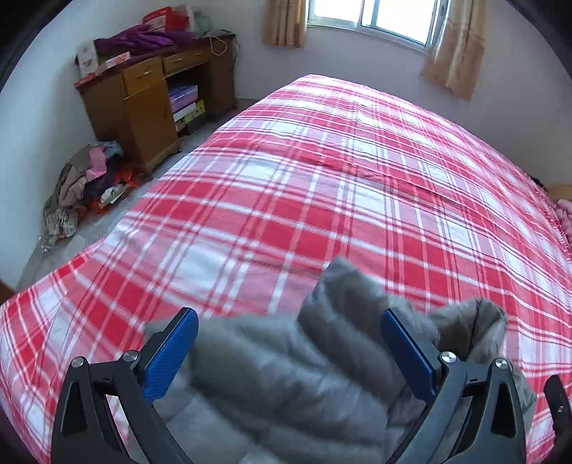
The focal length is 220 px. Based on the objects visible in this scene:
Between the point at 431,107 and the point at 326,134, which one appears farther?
the point at 431,107

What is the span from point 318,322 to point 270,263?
0.089 m

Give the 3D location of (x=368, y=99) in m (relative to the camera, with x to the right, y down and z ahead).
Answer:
(0.284, -0.530, 0.622)

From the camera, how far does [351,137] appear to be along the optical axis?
0.417 m

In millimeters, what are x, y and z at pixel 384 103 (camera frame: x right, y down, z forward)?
(349, -521, 621)

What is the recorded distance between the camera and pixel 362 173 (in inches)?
13.42

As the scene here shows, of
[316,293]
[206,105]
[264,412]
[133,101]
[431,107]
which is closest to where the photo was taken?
[264,412]

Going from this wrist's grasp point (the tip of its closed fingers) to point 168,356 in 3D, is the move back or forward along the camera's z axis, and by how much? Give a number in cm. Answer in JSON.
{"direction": "back", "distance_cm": 5.5}

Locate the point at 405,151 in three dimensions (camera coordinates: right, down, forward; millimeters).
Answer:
(264, -216, 414)

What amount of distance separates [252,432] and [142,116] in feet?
4.710

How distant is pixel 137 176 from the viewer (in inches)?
44.29

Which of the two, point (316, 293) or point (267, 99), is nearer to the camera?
point (316, 293)

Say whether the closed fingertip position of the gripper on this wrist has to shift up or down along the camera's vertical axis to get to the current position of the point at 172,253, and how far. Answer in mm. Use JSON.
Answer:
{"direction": "up", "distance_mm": 27}

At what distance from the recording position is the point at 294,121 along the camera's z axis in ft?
1.439

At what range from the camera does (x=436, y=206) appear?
0.320m

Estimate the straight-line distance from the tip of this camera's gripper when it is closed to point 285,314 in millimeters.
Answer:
79

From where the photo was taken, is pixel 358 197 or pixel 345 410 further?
pixel 358 197

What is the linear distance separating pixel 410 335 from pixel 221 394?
139mm

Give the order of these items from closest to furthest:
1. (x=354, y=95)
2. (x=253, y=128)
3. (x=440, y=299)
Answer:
(x=440, y=299) → (x=253, y=128) → (x=354, y=95)

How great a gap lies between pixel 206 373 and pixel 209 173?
0.279 m

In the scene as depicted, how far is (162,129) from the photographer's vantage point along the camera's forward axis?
109.8 cm

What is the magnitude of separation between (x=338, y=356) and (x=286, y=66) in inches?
77.91

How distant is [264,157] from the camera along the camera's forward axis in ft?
1.124

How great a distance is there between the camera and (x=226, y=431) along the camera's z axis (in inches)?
4.68

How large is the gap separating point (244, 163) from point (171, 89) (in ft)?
4.693

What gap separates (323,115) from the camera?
47.3 centimetres

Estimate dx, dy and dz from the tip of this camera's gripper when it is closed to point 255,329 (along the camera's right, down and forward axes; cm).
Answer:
(-2.7, 3.4, 4.1)
